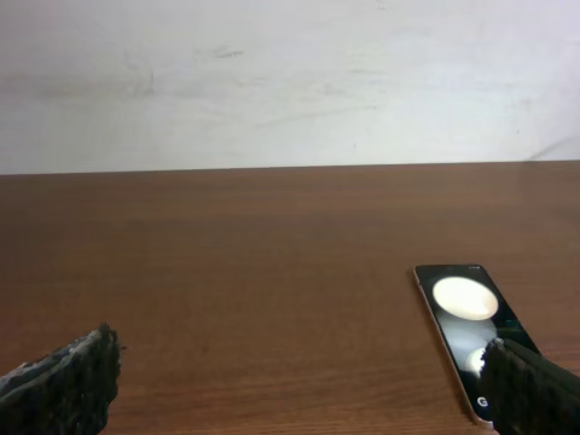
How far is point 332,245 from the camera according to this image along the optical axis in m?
0.427

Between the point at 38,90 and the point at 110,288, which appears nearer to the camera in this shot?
the point at 110,288

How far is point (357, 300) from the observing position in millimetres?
352

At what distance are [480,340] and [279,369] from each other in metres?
0.160

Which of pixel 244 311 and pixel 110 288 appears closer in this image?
pixel 244 311

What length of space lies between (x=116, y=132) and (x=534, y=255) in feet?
1.838

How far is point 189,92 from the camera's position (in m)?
0.550

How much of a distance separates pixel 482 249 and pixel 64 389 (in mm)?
426

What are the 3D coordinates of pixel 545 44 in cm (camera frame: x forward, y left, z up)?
(54.1, -36.6, 24.9)

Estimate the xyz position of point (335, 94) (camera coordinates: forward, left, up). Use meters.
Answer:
(0.562, -0.065, 0.176)

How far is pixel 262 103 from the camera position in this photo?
0.563 m

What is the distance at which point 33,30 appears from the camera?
19.92 inches

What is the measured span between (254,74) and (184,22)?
4.23 inches

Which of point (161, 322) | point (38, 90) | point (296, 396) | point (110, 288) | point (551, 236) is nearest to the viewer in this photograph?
point (296, 396)

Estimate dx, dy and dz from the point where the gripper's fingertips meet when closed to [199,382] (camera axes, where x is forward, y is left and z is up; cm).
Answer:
(18.7, 6.8, -8.4)

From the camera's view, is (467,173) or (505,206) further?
(467,173)

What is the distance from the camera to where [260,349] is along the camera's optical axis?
30.7 centimetres

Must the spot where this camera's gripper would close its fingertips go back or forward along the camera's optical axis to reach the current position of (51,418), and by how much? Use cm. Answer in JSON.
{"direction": "back", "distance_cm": 2.2}

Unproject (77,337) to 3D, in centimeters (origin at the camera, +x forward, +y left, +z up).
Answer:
(32.2, 17.1, -9.7)

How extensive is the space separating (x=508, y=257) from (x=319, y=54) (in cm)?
35.2

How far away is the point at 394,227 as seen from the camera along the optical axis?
1.500 feet

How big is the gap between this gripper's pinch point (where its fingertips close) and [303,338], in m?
0.230

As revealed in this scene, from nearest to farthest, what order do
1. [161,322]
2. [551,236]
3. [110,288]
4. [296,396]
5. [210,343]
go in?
1. [296,396]
2. [210,343]
3. [161,322]
4. [110,288]
5. [551,236]

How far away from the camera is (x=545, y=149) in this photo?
0.620 m

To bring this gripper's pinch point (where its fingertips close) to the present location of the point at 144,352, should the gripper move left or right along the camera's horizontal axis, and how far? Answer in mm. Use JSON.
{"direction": "left", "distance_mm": 116}

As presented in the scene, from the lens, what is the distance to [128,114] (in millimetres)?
560

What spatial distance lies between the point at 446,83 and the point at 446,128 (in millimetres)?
68
